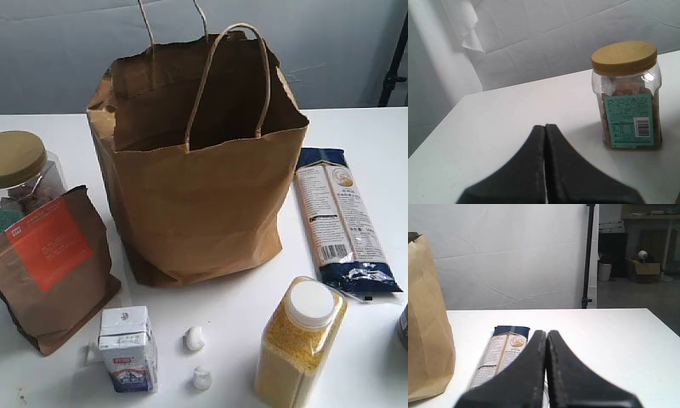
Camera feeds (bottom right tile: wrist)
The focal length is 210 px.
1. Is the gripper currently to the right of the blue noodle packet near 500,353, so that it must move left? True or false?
True.
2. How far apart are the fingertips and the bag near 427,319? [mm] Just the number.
281
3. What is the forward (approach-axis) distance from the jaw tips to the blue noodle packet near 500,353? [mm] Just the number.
304
